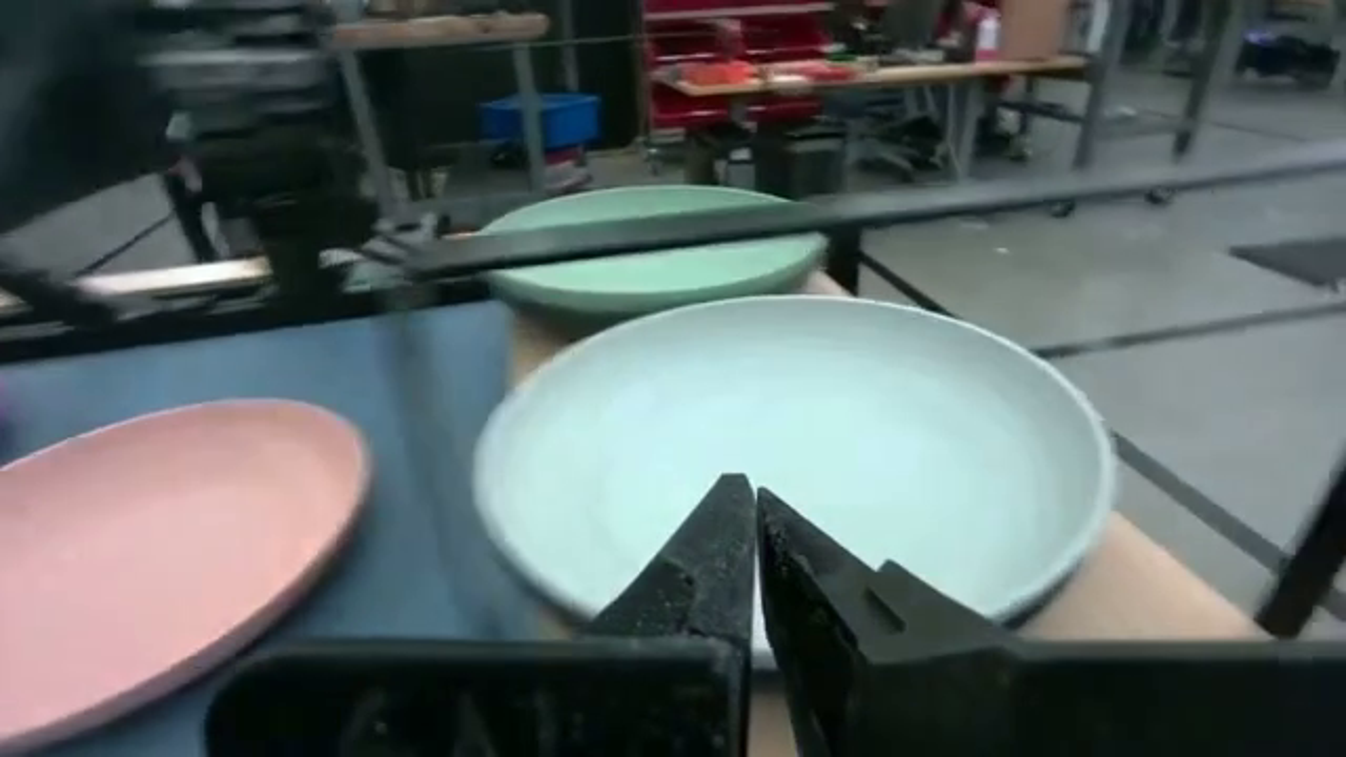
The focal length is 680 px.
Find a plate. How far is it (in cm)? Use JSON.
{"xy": [886, 413], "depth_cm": 28.0}
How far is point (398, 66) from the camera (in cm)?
266.0
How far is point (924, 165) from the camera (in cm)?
359.3
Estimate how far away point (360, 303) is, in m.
0.504
